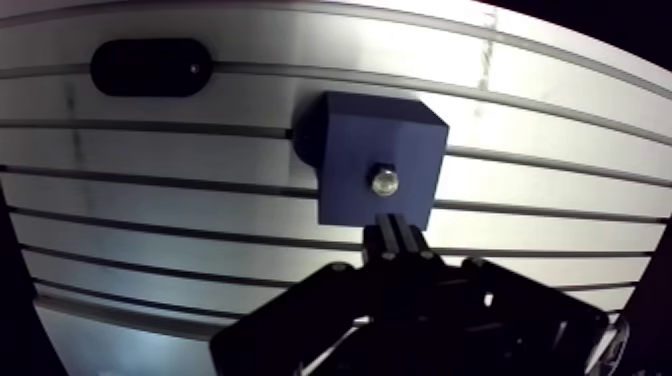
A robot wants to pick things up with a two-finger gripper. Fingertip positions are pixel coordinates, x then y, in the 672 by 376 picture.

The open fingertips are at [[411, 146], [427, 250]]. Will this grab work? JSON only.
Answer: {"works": false, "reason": "finger_hits_object"}

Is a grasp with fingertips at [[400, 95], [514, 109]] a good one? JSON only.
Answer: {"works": false, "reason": "finger_hits_object"}

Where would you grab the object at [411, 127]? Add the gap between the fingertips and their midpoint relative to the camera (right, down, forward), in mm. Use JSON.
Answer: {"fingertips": [[361, 92], [398, 210]], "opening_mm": 89, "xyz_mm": [40, -25, 252]}

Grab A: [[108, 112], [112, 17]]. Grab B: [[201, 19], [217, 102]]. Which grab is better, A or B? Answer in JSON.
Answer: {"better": "A", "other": "slips"}

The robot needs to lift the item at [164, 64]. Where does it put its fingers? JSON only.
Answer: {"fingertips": [[144, 108], [152, 22]]}

